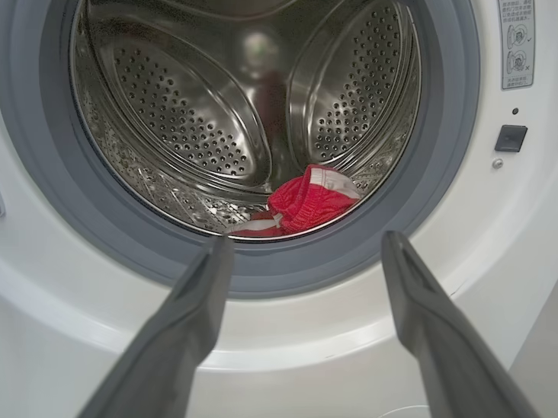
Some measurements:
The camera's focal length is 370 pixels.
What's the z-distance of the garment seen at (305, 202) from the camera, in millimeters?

Roughly 384 mm.

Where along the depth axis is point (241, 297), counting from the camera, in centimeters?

Approximately 36.6 cm.

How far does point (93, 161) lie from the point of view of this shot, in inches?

Close to 12.5 in.

